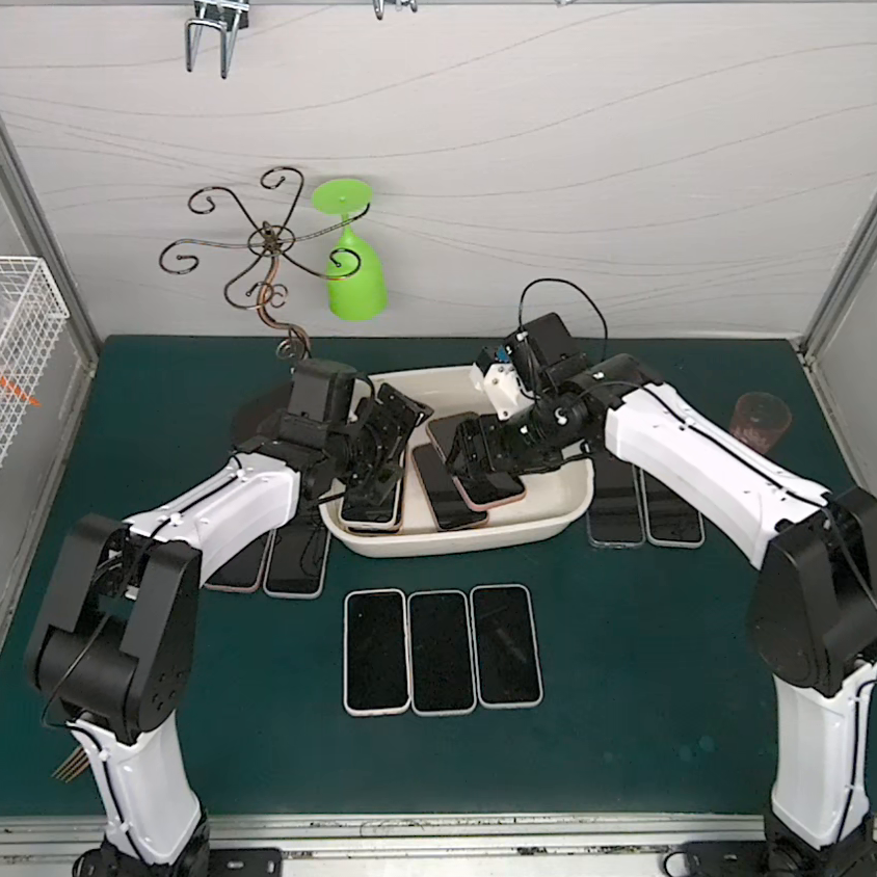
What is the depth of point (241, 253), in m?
0.899
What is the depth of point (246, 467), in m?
0.656
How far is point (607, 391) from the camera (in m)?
0.655
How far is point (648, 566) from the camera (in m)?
1.016
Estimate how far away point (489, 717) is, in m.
0.860
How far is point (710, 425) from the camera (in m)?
0.616
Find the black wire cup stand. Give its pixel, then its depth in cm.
(255, 285), 84.3 cm
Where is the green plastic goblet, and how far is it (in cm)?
(356, 288), 101.5 cm
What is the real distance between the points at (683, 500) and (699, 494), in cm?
3.0
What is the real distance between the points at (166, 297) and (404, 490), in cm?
49.5
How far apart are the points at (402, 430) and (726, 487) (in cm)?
37.2
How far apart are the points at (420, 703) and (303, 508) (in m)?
0.305
